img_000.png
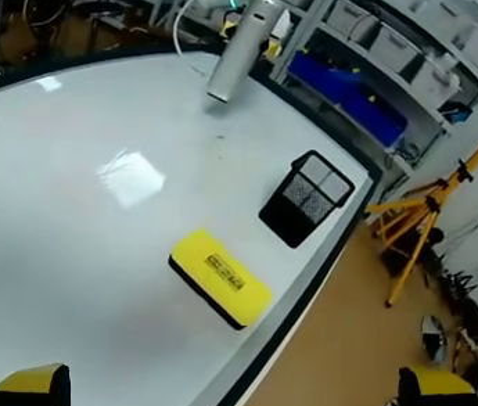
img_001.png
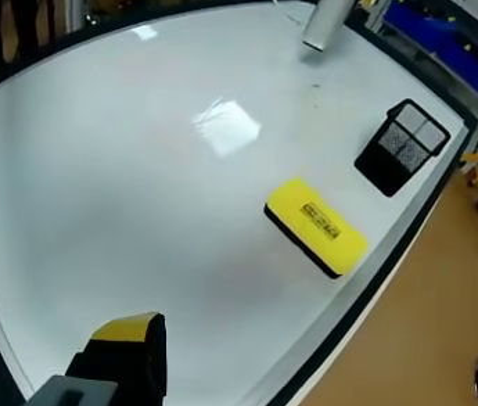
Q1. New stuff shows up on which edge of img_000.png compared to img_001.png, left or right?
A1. right

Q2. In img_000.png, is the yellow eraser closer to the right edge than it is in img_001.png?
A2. no

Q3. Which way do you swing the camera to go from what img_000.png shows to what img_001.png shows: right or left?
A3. left

